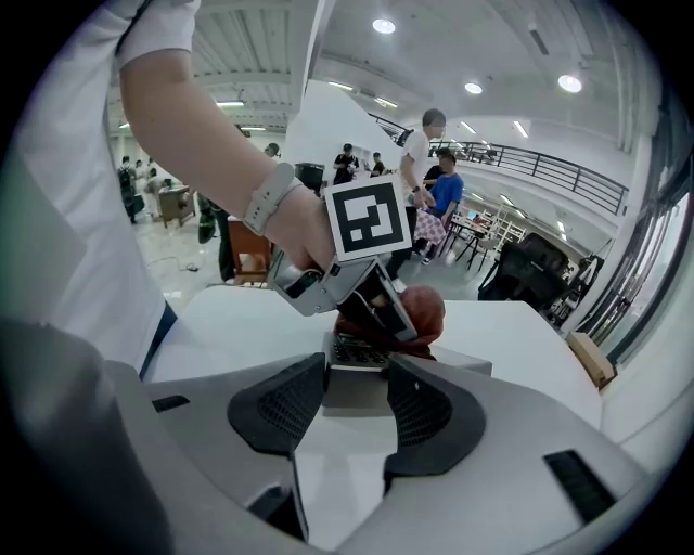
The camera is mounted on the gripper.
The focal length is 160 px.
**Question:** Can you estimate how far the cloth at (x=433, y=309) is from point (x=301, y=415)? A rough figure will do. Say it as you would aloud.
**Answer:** One hundred seventy-six millimetres.

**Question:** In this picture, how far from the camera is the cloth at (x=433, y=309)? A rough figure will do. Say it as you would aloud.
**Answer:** One hundred eighty-nine millimetres.

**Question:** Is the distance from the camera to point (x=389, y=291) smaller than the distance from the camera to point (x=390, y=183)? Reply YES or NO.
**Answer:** NO.

